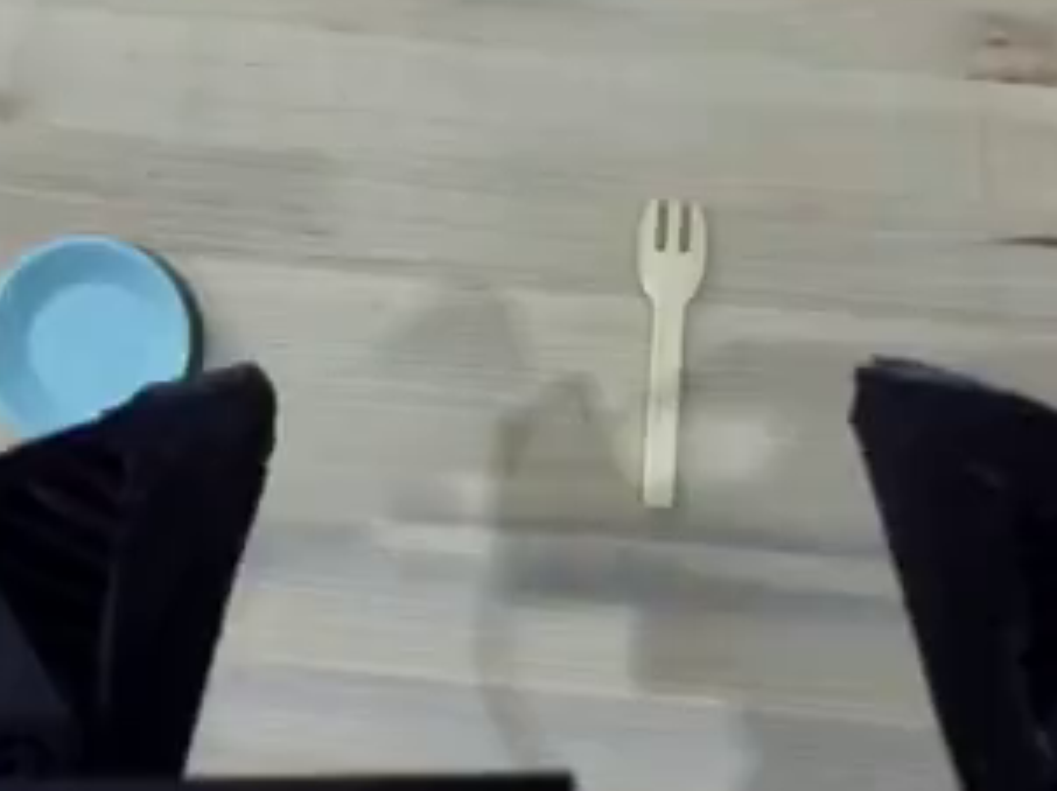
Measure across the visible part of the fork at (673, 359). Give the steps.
True size: about 11.2 cm
Edges: (673, 201), (673, 505)
Size in the image = 505 - 201 = 304 px
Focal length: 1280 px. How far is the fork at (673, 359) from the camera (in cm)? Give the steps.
Depth = focal length * true size / size in the image = 1280 * 11.2 / 304 = 47.2 cm
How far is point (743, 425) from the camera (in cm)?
47.0
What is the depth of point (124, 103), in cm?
48.7
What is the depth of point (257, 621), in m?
0.470
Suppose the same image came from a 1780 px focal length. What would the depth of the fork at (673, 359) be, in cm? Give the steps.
Depth = focal length * true size / size in the image = 1780 * 11.2 / 304 = 65.6 cm
